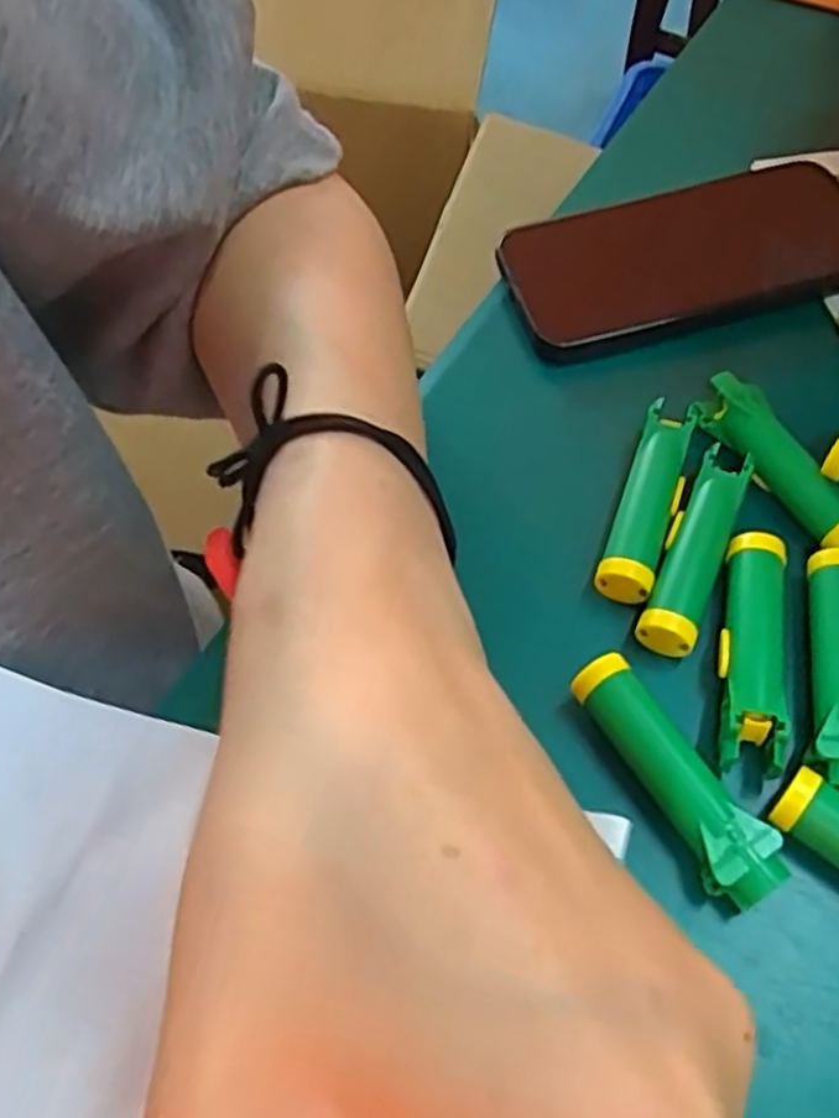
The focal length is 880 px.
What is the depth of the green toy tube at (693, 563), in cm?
30.1
